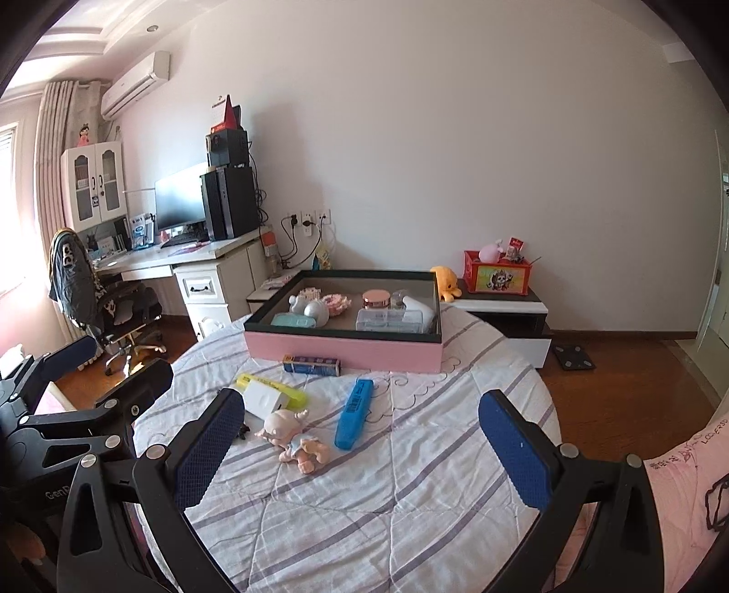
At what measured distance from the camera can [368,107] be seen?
1.190m

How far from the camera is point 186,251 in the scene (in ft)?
3.997

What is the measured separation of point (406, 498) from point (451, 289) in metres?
1.156

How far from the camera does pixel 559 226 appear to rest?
1.256 metres

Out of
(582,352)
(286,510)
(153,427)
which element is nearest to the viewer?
(286,510)

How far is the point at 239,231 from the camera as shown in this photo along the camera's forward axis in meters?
1.325

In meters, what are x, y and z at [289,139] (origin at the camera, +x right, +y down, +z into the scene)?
(-0.390, -0.968, 1.324)

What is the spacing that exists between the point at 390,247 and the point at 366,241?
139 millimetres

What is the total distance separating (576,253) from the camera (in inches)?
50.86

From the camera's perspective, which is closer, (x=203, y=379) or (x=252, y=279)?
(x=203, y=379)

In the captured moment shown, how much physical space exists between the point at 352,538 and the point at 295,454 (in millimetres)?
98

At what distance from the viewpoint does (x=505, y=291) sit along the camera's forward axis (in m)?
1.277

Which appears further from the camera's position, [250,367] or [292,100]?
[292,100]

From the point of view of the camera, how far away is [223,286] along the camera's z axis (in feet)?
3.851

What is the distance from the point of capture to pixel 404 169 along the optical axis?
1.314 m

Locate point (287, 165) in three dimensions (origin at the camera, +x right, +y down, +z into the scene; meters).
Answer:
(-0.403, -0.828, 1.393)

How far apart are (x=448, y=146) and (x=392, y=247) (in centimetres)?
64.0
